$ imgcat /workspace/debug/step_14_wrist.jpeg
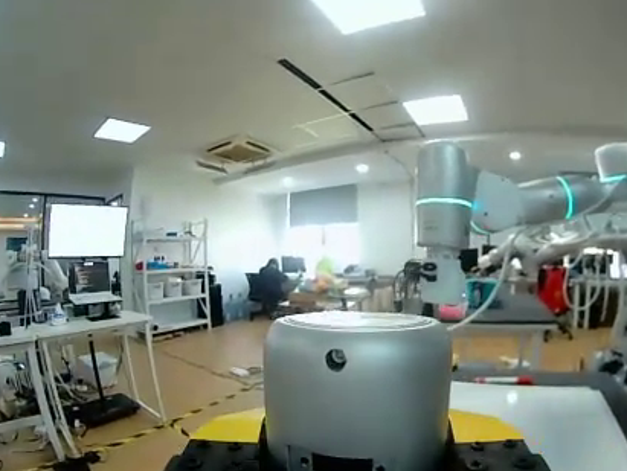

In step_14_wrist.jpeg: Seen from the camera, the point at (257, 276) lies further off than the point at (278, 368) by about 559 cm.
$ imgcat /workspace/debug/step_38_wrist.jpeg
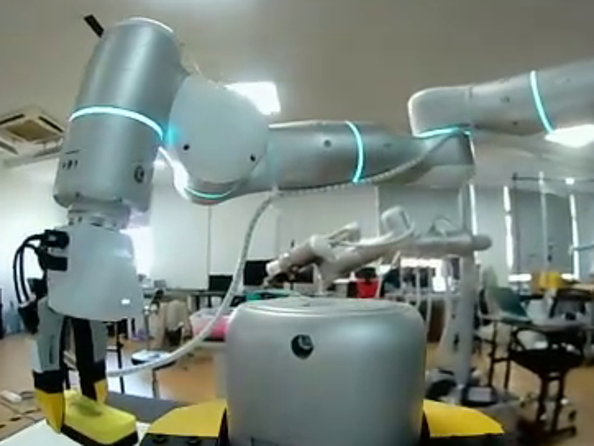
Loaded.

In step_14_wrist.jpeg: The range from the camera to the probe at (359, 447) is 6 cm.
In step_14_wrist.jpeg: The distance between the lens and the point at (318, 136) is 400 cm.
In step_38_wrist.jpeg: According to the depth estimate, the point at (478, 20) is 183 cm from the camera.
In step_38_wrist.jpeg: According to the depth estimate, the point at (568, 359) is 157 cm from the camera.
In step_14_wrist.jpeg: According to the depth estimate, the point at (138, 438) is 151 cm from the camera.
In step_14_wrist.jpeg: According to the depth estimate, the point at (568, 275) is 314 cm from the camera.
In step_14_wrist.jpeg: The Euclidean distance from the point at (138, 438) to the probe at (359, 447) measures 218 cm.
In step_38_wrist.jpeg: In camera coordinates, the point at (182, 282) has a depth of 470 cm.
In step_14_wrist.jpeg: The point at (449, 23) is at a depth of 175 cm.
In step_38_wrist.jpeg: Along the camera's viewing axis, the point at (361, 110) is 341 cm out.
